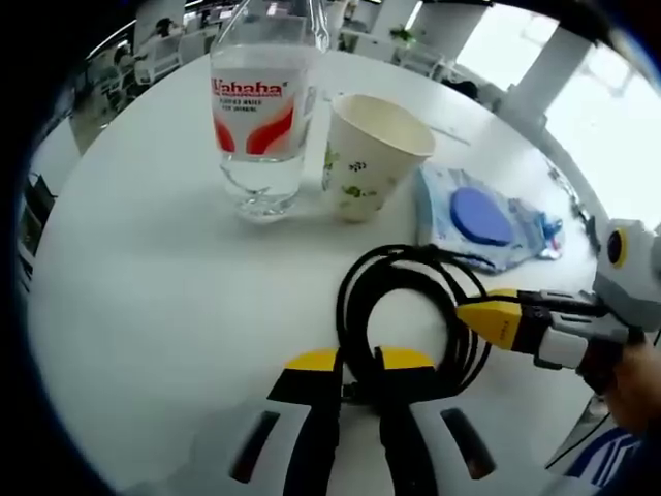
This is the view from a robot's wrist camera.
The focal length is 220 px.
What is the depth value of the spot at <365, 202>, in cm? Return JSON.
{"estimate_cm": 14.9}
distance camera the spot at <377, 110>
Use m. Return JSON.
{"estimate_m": 0.133}
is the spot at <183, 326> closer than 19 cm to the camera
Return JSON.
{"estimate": true}
